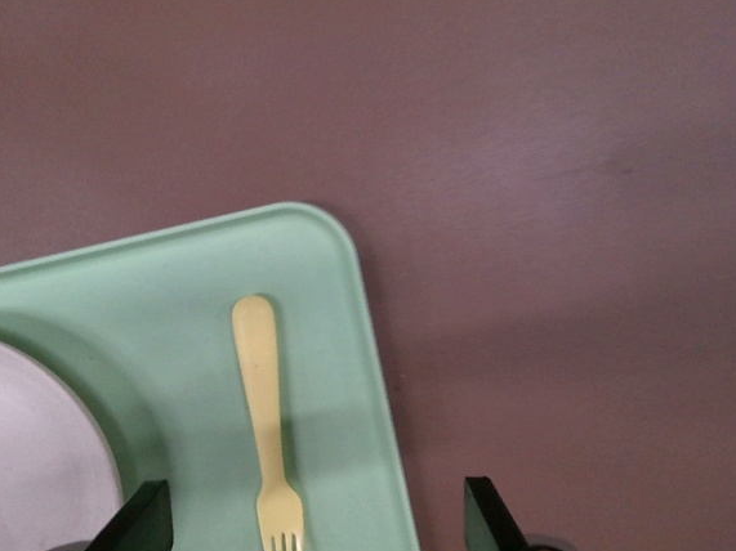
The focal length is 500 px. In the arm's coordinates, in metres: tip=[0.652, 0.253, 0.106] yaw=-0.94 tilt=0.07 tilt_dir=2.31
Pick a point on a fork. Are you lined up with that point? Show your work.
Fork: pixel (254, 325)
Going straight down, the gripper lands at: (341, 392)
Offset right in the picture: about -0.044 m
Offset up in the picture: about 0.037 m
Picture right, in the arm's axes = (cos(yaw), sin(yaw)) = (cos(-0.94), sin(-0.94)) = (0.590, -0.808)
Picture up, in the arm's axes = (-sin(yaw), cos(yaw)) = (0.808, 0.590)
Move = offset right * picture right + offset up * picture up = -0.044 * (0.590, -0.808) + 0.037 * (0.808, 0.590) = (0.004, 0.057) m
Goal = tip + move = (0.652, 0.253) + (0.004, 0.057) = (0.656, 0.310) m
Length of the move = sqrt(0.004^2 + 0.057^2) = 0.057 m
Lined up (within 0.02 m)? 0.057 >= 0.02, so no
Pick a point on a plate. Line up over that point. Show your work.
Plate: pixel (29, 485)
Going straight down, the gripper lands at: (341, 392)
Offset right in the picture: about -0.176 m
Offset up in the picture: about -0.053 m
Picture right, in the arm's axes = (cos(yaw), sin(yaw)) = (cos(-0.94), sin(-0.94)) = (0.590, -0.808)
Picture up, in the arm's axes = (-sin(yaw), cos(yaw)) = (0.808, 0.590)
Move = offset right * picture right + offset up * picture up = -0.176 * (0.590, -0.808) + (-0.053) * (0.808, 0.590) = (-0.147, 0.111) m
Goal = tip + move = (0.652, 0.253) + (-0.147, 0.111) = (0.505, 0.364) m
Length of the move = sqrt((-0.147)^2 + 0.111^2) = 0.184 m
Lined up to begin with (within 0.02 m)? 0.184 >= 0.02, so no
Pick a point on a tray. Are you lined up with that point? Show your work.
Tray: pixel (125, 316)
Going straight down, the gripper lands at: (341, 392)
Offset right in the picture: about -0.115 m
Offset up in the picture: about 0.043 m
Picture right, in the arm's axes = (cos(yaw), sin(yaw)) = (cos(-0.94), sin(-0.94)) = (0.590, -0.808)
Picture up, in the arm's axes = (-sin(yaw), cos(yaw)) = (0.808, 0.590)
Move = offset right * picture right + offset up * picture up = -0.115 * (0.590, -0.808) + 0.043 * (0.808, 0.590) = (-0.033, 0.118) m
Goal = tip + move = (0.652, 0.253) + (-0.033, 0.118) = (0.619, 0.371) m
Length of the move = sqrt((-0.033)^2 + 0.118^2) = 0.123 m
Lined up (within 0.02 m)? 0.123 >= 0.02, so no
